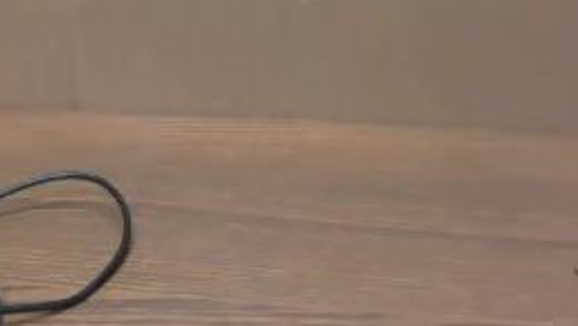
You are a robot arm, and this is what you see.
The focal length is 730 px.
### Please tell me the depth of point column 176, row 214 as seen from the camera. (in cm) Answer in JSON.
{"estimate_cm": 48.9}

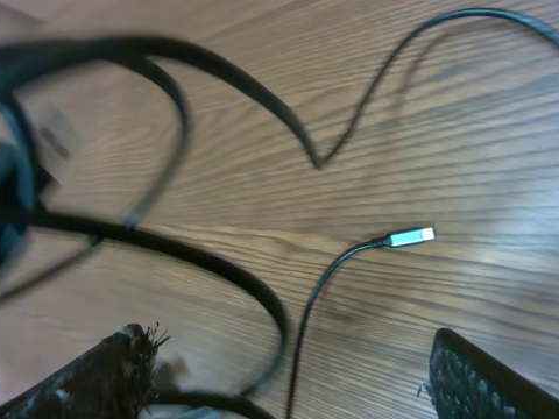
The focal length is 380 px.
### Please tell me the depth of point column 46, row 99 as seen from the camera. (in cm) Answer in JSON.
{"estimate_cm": 71.7}

